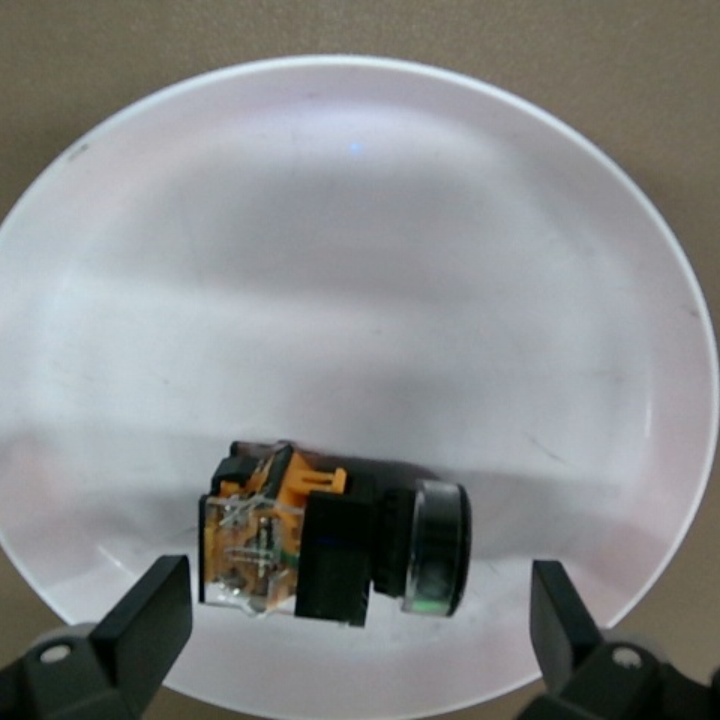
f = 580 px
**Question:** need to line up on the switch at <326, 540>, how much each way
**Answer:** left: 0.3 inches and up: 0.7 inches

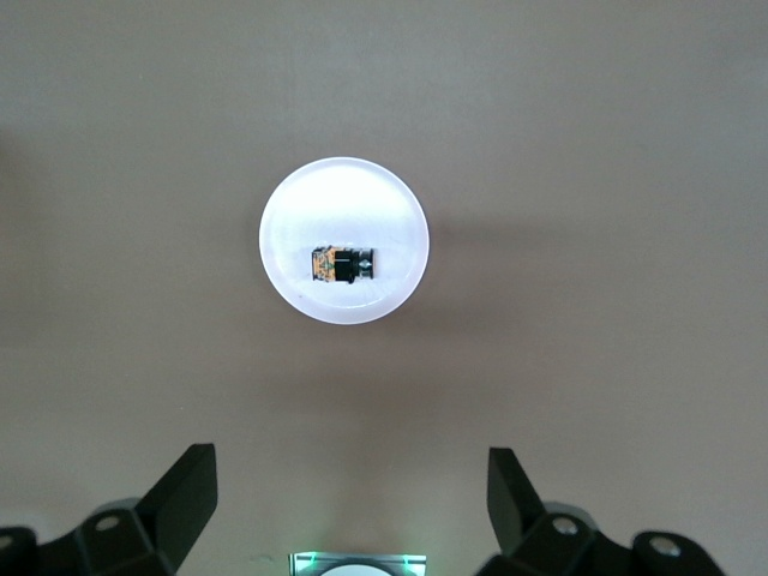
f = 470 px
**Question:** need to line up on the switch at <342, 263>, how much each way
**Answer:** left: 1.3 inches and up: 1.9 inches

